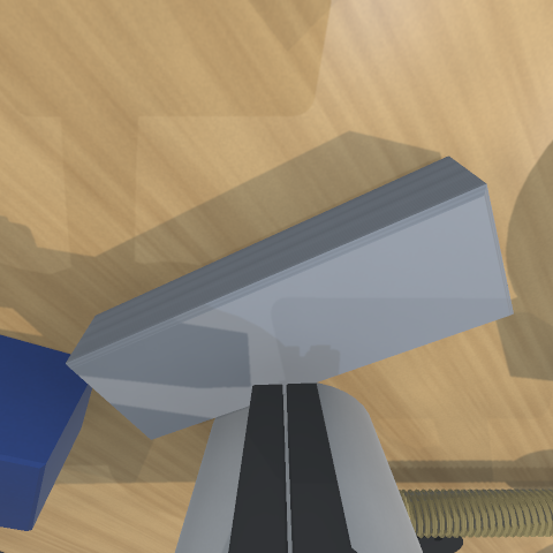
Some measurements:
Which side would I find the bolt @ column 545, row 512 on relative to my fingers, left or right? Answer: right
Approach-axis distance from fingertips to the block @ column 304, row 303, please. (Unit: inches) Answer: 0.5
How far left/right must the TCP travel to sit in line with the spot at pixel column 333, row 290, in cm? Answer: 1.1 right
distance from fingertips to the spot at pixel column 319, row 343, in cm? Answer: 1.7
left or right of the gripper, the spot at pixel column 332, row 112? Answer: right
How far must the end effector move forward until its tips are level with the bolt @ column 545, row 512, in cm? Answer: 1.8
